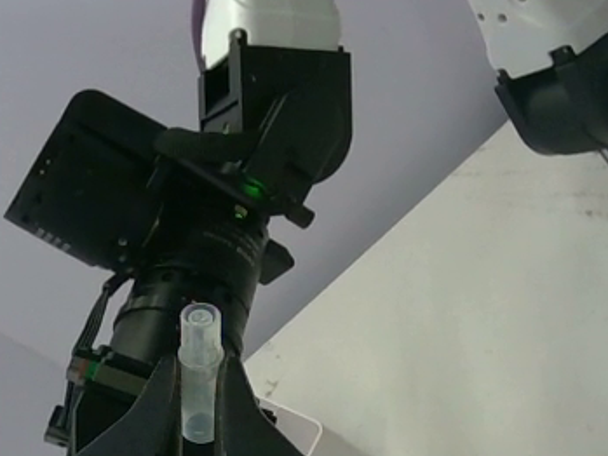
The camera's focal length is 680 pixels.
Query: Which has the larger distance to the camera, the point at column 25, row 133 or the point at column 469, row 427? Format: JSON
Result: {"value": "point at column 25, row 133"}
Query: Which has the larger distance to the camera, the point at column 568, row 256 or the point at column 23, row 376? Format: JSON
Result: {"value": "point at column 23, row 376"}
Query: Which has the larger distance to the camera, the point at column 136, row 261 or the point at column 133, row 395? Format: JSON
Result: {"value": "point at column 136, row 261"}
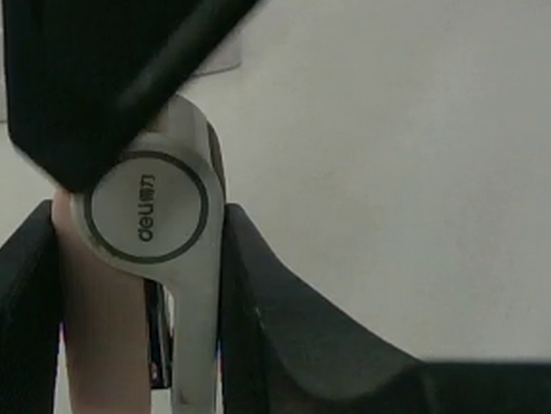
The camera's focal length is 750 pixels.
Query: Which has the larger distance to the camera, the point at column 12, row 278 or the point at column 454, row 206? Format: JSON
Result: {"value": "point at column 454, row 206"}
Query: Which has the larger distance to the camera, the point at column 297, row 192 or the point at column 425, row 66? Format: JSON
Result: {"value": "point at column 425, row 66"}
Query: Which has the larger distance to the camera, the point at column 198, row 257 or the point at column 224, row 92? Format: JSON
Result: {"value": "point at column 224, row 92"}
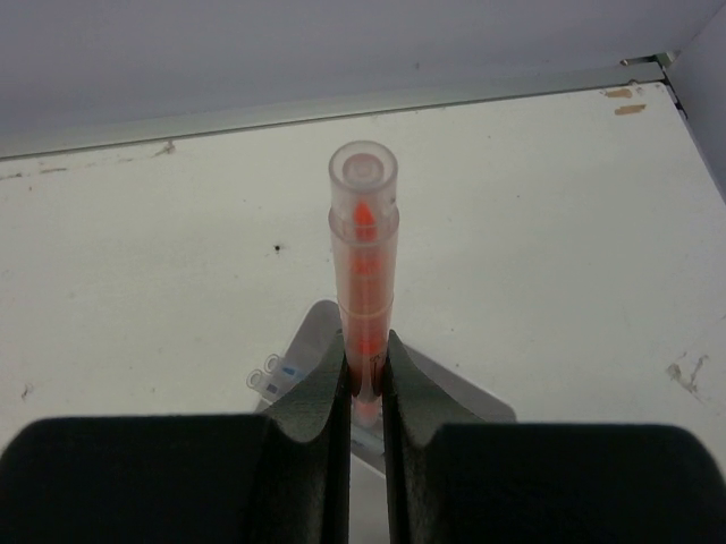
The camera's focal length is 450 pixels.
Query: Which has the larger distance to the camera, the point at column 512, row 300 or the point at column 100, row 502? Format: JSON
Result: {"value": "point at column 512, row 300"}
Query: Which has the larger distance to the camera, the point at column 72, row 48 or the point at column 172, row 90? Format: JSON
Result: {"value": "point at column 172, row 90"}
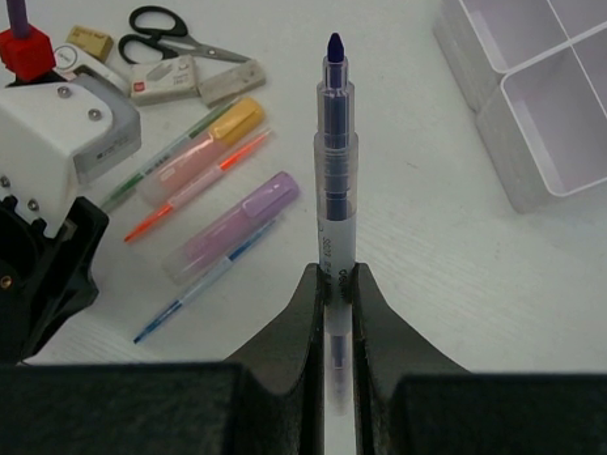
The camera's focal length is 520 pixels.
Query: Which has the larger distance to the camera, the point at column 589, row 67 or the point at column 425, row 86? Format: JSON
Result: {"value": "point at column 425, row 86"}
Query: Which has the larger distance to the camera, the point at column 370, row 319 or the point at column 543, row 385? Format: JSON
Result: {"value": "point at column 370, row 319"}
